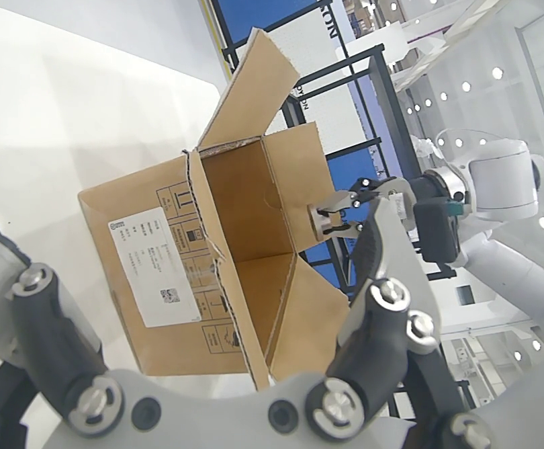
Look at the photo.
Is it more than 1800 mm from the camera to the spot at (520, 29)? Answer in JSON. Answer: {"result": true}
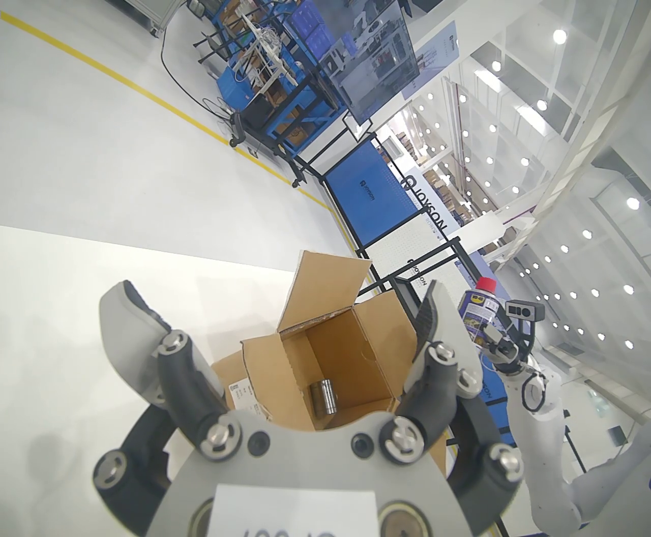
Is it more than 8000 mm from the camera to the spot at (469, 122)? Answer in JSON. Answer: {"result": false}
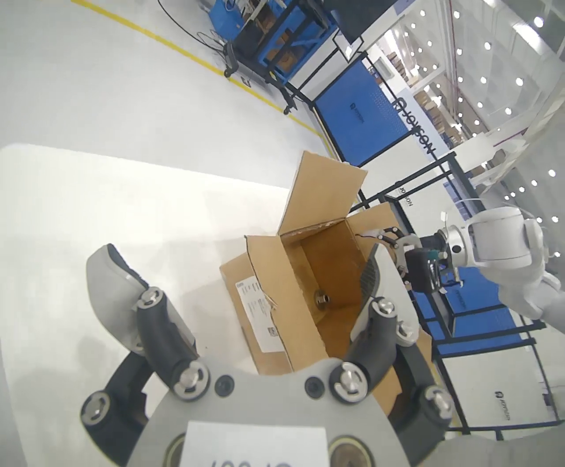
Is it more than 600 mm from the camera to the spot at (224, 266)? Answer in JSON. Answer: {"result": false}
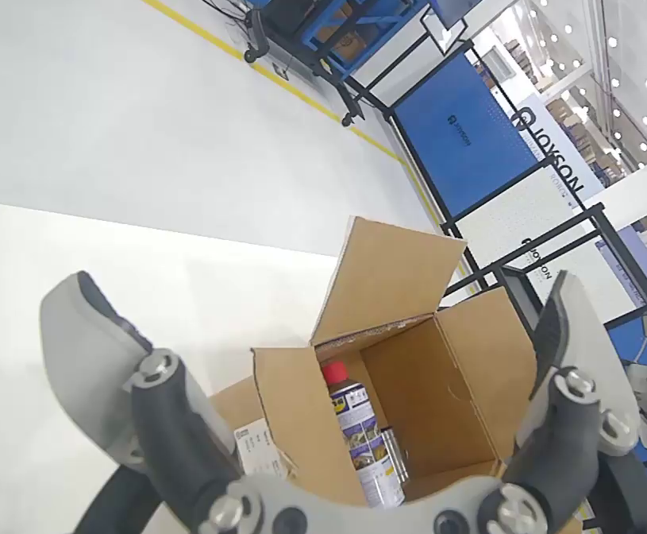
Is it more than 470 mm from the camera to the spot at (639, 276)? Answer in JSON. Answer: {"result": true}
